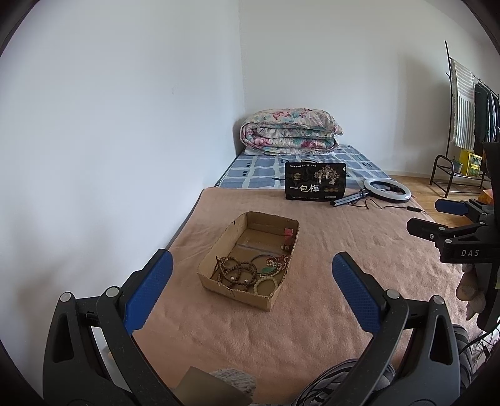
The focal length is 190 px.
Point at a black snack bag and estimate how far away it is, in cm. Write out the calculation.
Pixel: (308, 181)
Edge pixels: (314, 201), (315, 162)
Apparent span = sqrt((315 - 314)^2 + (201 - 162)^2) = 39 px
Actual span: about 14.6 cm
Depth = focal length * actual span / apparent span = 190 * 14.6 / 39 = 71.1 cm
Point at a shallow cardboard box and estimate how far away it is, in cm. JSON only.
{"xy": [256, 233], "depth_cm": 56.2}
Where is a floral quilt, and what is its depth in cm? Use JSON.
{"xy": [296, 131], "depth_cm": 129.0}
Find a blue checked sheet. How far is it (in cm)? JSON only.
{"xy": [257, 171], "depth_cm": 109.7}
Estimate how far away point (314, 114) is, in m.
1.217
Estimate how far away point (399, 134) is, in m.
1.530
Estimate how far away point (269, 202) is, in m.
0.738
